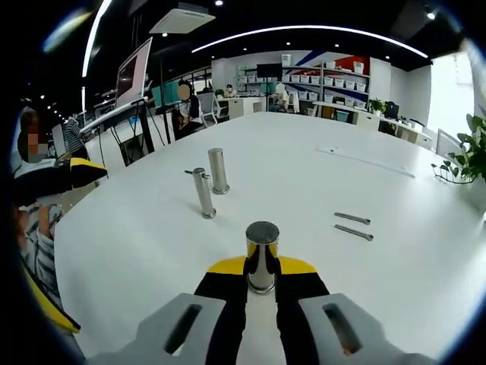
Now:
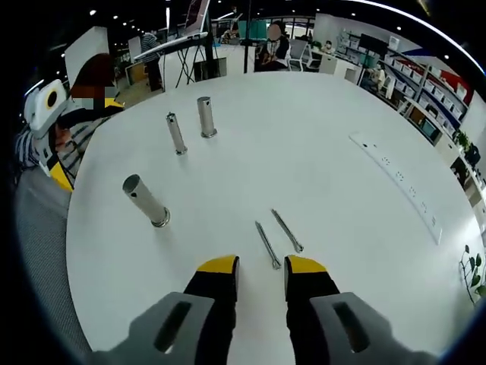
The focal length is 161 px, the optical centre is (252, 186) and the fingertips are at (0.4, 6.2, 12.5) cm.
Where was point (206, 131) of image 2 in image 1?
[220, 186]
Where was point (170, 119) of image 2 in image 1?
[201, 175]
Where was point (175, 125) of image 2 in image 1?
[204, 181]
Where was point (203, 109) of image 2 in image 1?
[217, 161]
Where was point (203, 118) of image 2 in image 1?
[217, 171]
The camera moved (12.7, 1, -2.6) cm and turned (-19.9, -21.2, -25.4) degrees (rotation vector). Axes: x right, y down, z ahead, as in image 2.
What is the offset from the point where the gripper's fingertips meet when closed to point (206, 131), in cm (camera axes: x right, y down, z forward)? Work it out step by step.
Match in image 1: (220, 186)
Lens distortion: small
Corrected for the turn = (220, 186) rotated by (19.9, 21.2, 25.4) degrees = (295, 128)
Disparity in x = 295 - 206 = 89 px
Pixels from centre = 295 - 252 = 43 px
Depth = (focal length * move right - pixels from centre * move ahead) / disparity = (161 * 12.7 - 43 * (-2.6)) / 89 = (2044.7 - (-111.8)) / 89 = 2156.5 / 89 = 24.2 cm
Right of the camera: about -7.5 cm
Down from the camera: about -8.9 cm
Offset = (right, down, depth) - fingertips = (-7.5, -8.9, 24.2) - (0.4, 6.2, 12.5) = (-7.9, -15.1, 11.7) cm
Between the fingers? no
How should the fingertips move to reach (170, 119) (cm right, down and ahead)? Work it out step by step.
Match in image 1: (201, 175)
Lens distortion: too large to triangulate
Estimated depth: about 17.1 cm
Right of the camera: about -10.4 cm
Down from the camera: about -8.3 cm
Offset = (right, down, depth) - fingertips = (-10.4, -8.3, 17.1) - (0.4, 6.2, 12.5) = (-10.8, -14.5, 4.6) cm
Between the fingers? no
